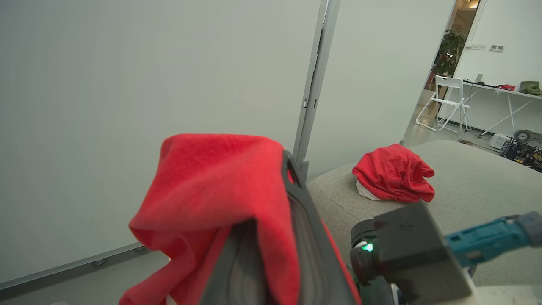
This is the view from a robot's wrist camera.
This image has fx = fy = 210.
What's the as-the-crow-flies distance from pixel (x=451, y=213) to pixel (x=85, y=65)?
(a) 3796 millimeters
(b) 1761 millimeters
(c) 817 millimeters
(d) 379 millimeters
c

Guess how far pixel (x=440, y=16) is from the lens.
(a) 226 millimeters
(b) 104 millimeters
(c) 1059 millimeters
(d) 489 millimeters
c

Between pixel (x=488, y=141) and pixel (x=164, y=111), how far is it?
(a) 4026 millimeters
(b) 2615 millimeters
a

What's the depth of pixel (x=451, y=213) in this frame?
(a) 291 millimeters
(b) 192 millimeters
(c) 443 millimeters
c

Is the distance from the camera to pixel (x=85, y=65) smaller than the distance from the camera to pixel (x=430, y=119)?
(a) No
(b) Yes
b

